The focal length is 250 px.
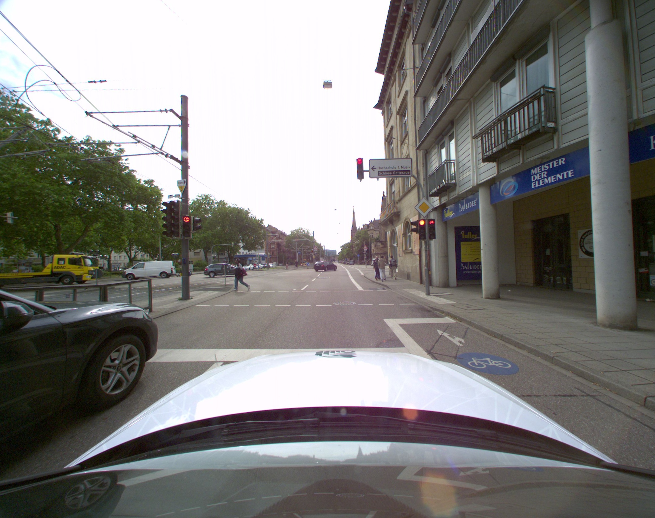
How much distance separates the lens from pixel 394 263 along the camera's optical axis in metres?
17.4

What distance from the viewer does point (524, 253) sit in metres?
11.5

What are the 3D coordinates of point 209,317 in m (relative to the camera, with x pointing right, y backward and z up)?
(-3.30, -6.59, -1.58)

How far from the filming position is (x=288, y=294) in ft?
35.2

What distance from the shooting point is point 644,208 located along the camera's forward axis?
8617 mm

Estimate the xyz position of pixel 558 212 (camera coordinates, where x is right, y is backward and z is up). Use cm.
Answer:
(897, -973, 175)

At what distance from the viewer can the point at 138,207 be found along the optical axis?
125 ft

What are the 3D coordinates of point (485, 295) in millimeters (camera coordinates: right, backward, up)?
(5300, -8480, -1292)

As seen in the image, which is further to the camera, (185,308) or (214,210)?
(214,210)

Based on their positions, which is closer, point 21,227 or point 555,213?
point 555,213

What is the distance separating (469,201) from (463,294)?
3.60m

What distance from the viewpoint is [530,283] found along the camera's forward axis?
1127 centimetres

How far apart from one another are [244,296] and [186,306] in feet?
8.37

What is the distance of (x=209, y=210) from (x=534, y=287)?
81100 mm

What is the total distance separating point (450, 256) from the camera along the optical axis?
12.2 meters

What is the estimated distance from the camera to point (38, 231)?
35366 mm

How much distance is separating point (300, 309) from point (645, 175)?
10.6 m

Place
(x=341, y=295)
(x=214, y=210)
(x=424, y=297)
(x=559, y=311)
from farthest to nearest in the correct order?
1. (x=214, y=210)
2. (x=341, y=295)
3. (x=424, y=297)
4. (x=559, y=311)

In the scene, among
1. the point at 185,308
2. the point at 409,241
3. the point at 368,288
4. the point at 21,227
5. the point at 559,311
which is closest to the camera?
the point at 559,311

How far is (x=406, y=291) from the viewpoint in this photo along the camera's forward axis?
11.2 metres

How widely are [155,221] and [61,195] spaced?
13415mm

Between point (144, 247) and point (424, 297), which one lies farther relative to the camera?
point (144, 247)

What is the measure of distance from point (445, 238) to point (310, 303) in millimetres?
7602
